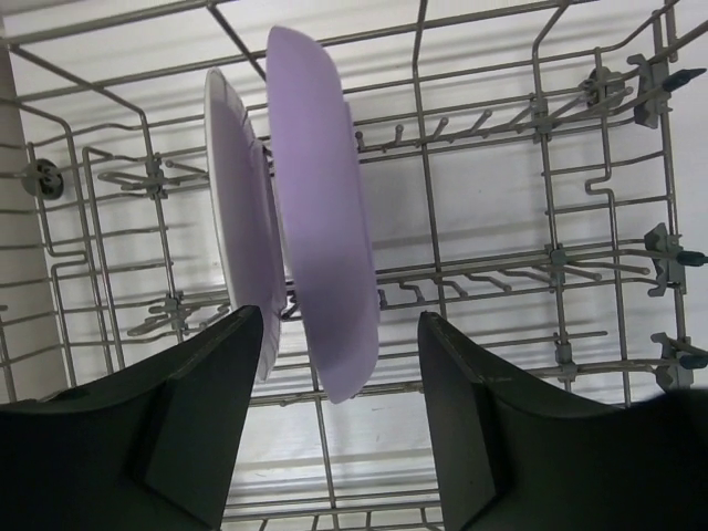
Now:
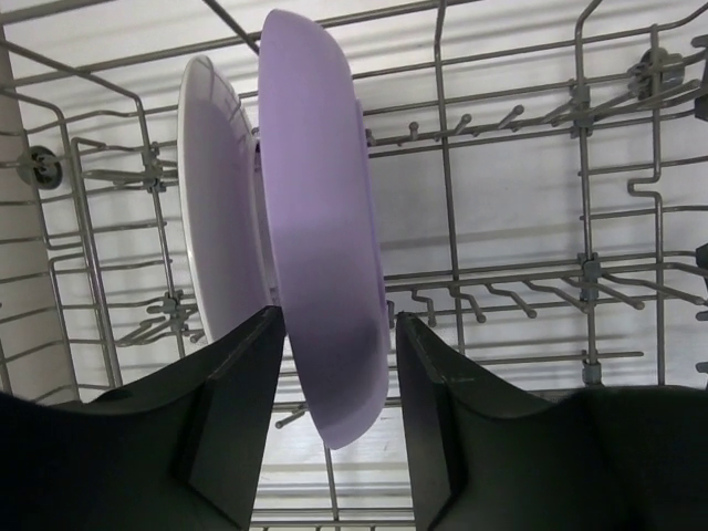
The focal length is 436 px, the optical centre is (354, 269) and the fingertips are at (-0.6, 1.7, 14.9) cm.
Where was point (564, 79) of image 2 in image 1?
[525, 93]
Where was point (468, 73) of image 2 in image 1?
[442, 90]
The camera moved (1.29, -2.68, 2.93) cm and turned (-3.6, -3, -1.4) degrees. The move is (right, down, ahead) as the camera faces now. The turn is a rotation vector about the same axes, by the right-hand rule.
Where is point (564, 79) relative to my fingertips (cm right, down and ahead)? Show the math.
Match in image 1: (525, 93)
Lens distortion: small
With the camera's turn undone = (525, 93) rotated by (3.6, 3, 1.4) degrees = (562, 61)
Disparity in y = 61 - 79 = -18 px
Pixels from centre = 61 - 269 = -208 px
Depth = (focal length * move down - pixels from centre * move ahead) / disparity = (436 * (-2.68) - (-208) * 2.93) / (-18) = (-1168.48 - (-609.44)) / (-18) = -559.04 / (-18) = 31.1 cm
Right of the camera ≈ 15.3 cm
Down from the camera ≈ -13.8 cm
Offset = (right, down, depth) - fingertips = (15.3, -13.8, 31.1) - (-0.6, 1.7, 14.9) = (15.9, -15.5, 16.2) cm
Between the fingers? no
